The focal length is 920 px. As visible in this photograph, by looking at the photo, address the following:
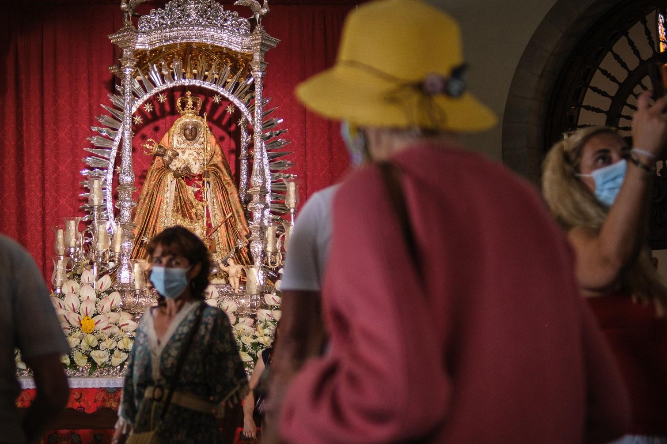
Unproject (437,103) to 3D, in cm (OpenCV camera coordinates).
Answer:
(15, -17, 132)

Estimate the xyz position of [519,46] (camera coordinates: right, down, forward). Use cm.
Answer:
(162, -153, 798)

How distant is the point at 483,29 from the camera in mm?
8053

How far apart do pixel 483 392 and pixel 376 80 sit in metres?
0.46

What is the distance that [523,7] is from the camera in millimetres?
7969

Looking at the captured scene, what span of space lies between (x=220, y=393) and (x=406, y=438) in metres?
2.15

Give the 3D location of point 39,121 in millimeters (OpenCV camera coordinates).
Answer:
(-2546, -873, 7970)

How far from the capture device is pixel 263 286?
689 cm

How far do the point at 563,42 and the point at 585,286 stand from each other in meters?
6.34

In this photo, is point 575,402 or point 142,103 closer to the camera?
point 575,402

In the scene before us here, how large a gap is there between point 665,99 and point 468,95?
2.21ft

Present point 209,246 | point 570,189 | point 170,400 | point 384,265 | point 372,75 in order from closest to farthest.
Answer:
point 384,265
point 372,75
point 570,189
point 170,400
point 209,246

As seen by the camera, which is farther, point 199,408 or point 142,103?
point 142,103

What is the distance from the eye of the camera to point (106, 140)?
758cm

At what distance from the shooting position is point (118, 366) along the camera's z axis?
17.6 ft

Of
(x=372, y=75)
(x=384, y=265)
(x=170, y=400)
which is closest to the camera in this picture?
(x=384, y=265)

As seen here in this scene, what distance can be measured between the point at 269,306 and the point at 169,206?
1.34 meters

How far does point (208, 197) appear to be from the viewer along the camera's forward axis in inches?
294

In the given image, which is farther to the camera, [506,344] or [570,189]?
[570,189]

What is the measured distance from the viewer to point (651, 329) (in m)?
1.95

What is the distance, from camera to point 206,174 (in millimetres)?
7501

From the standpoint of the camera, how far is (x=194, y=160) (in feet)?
24.3

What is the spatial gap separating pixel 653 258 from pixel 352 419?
100 inches
